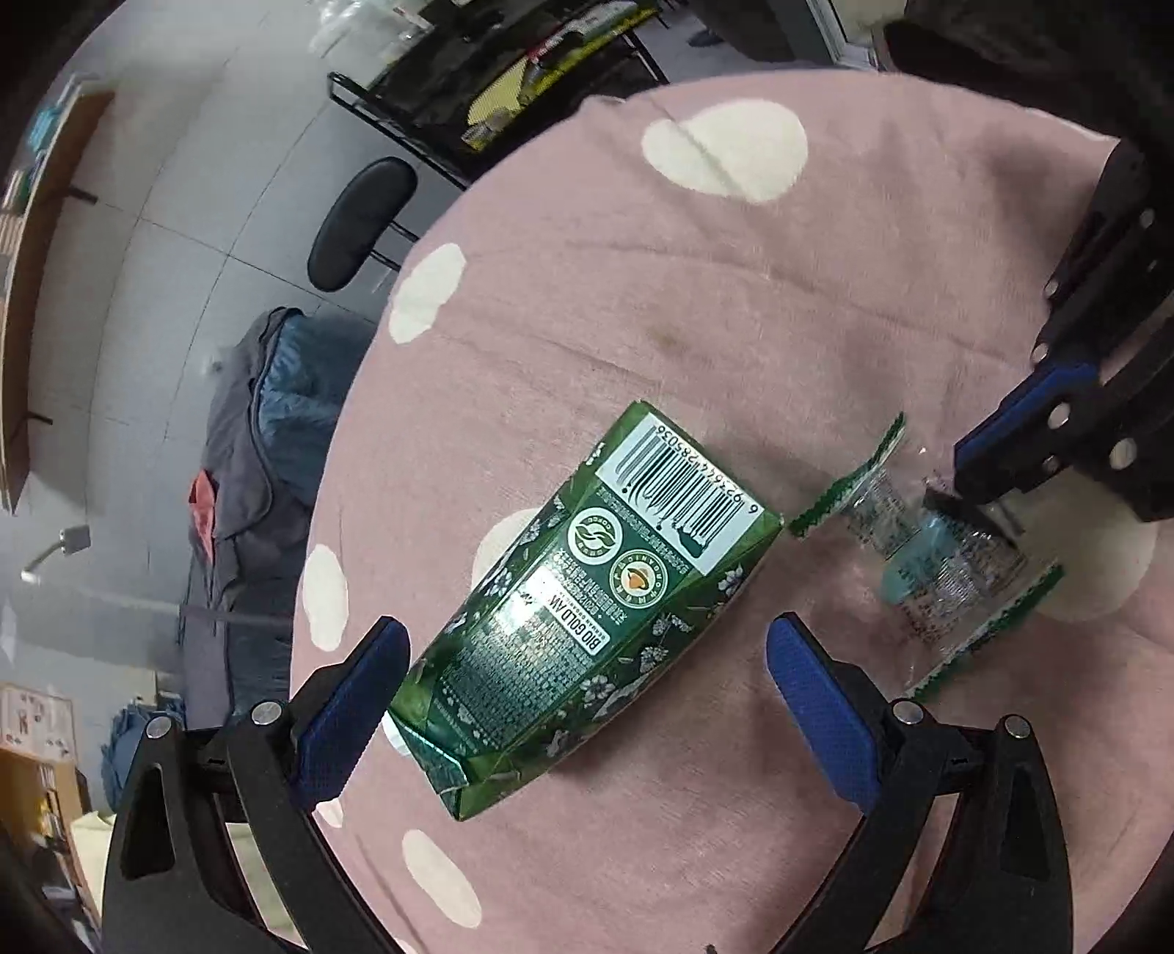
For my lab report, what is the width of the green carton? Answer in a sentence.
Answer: The green carton has a width of 1.8 inches.
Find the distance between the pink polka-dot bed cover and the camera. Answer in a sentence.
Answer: The distance from the camera to the pink polka-dot bed cover is 5.1 inches.
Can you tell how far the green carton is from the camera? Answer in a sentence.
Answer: The green carton has a depth from the camera of 3.7 inches.
